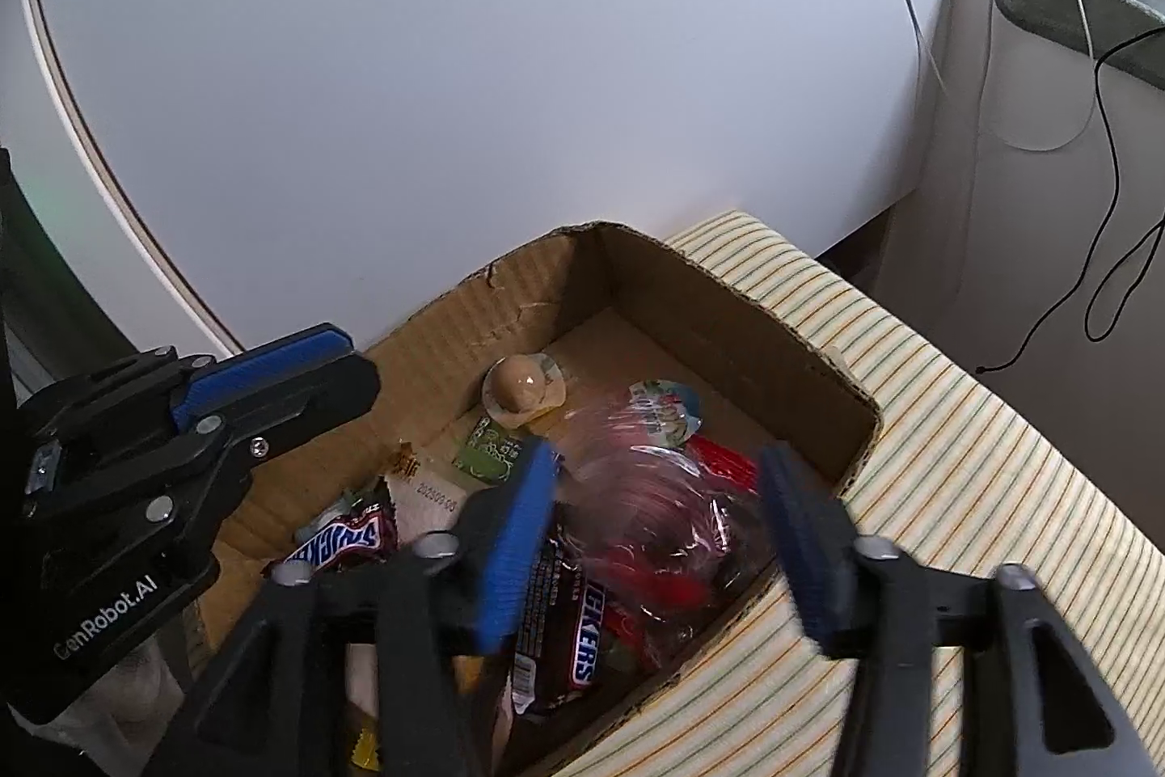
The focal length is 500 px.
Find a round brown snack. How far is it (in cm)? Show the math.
Pixel: (518, 385)
Endpoints: (505, 357), (538, 418)
Span in pixels = √((538 - 505)² + (418 - 357)²) = 69 px
True span ≈ 3.3 cm
Depth = focal length · true span / span in pixels = 500 · 3.3 / 69 = 23.9 cm
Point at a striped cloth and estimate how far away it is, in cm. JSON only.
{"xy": [1011, 542], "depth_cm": 16.1}
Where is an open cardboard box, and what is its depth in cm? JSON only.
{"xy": [735, 351], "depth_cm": 20.9}
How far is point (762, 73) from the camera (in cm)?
28.7
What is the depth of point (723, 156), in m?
0.315
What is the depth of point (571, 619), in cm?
13.5
